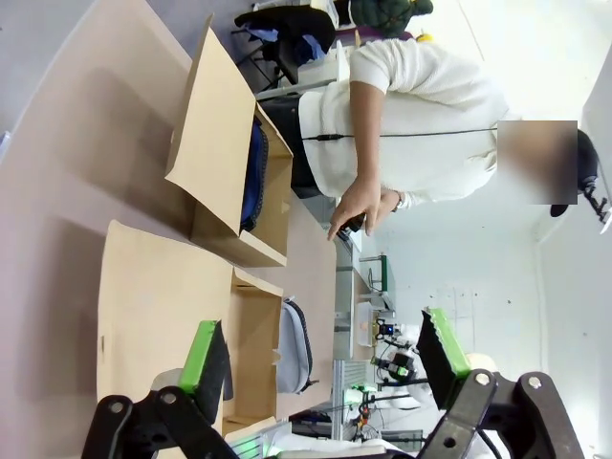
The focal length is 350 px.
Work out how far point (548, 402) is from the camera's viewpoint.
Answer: 0.072 metres.
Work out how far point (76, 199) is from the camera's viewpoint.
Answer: 0.358 metres.
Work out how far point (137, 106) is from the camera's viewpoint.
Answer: 0.479 metres.
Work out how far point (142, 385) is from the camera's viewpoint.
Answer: 0.314 metres.
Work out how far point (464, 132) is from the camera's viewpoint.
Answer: 0.772 metres.
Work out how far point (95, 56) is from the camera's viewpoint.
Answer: 0.379 metres.
